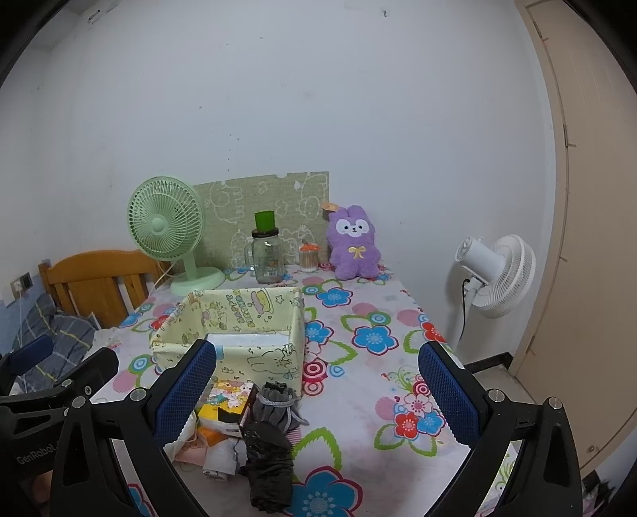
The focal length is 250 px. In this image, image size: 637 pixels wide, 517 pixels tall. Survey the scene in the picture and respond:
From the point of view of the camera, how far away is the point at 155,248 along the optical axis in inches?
20.00

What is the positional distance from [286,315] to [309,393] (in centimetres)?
14.0

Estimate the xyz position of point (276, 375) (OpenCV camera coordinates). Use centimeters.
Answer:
(-4.8, 12.2, 27.2)

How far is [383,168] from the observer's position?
68.6cm

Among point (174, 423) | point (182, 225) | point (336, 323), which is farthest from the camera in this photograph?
point (182, 225)

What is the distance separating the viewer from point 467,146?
0.658 meters

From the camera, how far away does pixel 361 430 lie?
24.5 cm

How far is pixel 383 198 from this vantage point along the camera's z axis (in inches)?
28.40

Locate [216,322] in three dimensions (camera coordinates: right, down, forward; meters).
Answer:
(-0.179, 0.089, 0.408)

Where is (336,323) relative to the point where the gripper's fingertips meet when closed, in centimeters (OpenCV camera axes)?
(3.6, 6.0, 33.3)

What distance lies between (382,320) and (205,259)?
1.956 feet

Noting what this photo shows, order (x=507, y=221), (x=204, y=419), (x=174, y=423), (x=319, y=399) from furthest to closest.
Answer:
(x=507, y=221) → (x=319, y=399) → (x=204, y=419) → (x=174, y=423)

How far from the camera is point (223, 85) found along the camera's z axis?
0.550 metres

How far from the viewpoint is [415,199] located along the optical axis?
0.726m

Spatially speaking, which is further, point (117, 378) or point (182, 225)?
point (182, 225)

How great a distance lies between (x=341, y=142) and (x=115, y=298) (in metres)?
1.034

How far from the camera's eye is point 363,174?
27.22 inches

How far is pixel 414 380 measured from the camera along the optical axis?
31.0cm

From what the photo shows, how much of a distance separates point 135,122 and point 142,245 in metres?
0.483

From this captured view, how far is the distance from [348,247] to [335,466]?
0.516 metres

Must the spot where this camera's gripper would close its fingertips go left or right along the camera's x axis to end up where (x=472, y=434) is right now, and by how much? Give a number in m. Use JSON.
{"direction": "right", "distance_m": 0.049}

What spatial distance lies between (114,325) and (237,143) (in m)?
0.926

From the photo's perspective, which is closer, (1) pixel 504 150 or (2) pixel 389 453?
(2) pixel 389 453

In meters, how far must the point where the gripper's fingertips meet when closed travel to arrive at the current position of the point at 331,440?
0.191

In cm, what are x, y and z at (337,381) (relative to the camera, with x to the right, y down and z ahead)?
(2.9, 15.6, 32.5)

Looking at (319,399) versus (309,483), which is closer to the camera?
(309,483)

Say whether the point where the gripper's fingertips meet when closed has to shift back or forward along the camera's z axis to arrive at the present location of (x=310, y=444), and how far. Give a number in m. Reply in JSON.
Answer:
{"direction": "forward", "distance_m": 0.102}
